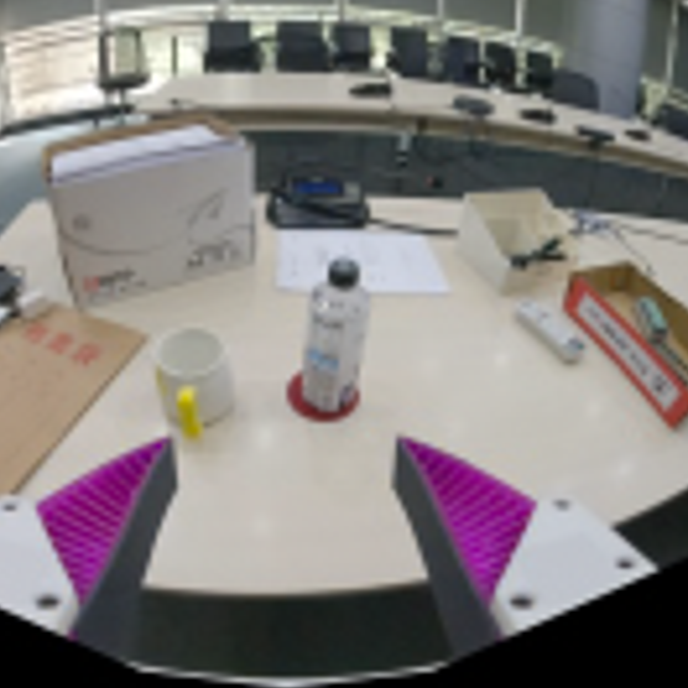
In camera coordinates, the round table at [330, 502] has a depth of 462 mm.
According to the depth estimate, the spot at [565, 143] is 1972 mm from the camera.
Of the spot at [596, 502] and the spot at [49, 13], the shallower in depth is the spot at [596, 502].
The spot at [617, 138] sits 2130 mm from the camera.
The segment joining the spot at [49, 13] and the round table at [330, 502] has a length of 5454 mm.
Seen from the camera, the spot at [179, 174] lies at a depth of 586 mm.
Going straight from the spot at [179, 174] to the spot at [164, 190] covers 32 mm.
